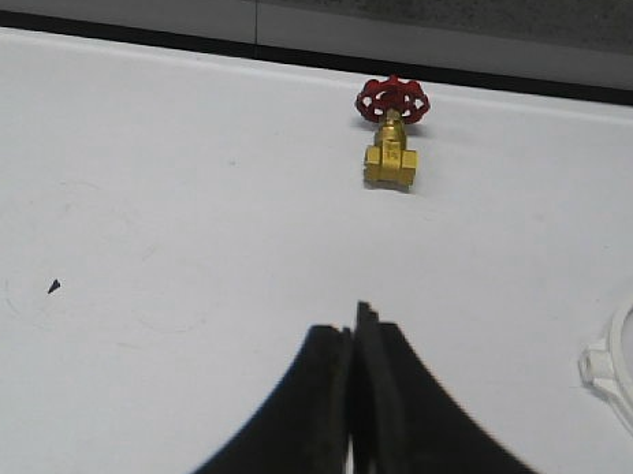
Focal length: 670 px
[request] Guess how far the spot at (197, 273) is from the lens. (in centimeters) Round it. Digits only.
[reply] 40
[request] Is the distance from the camera to the spot at (537, 290) greater than the distance to the spot at (95, 11)? Return a boolean.
[reply] False
[request] How far is the spot at (95, 11) to the spot at (197, 273)? (in centimeters) Round it. Digits only.
[reply] 25
[request] Can you tell how far the spot at (18, 89) is from the camera? (in centimeters) Round it. Digits only.
[reply] 48
[request] What's the camera's distance to the spot at (249, 327)? (in centimeters) Round it. Digits only.
[reply] 38
[request] Is the spot at (95, 75) more in the foreground than the spot at (275, 357)? Return a boolean.
[reply] False
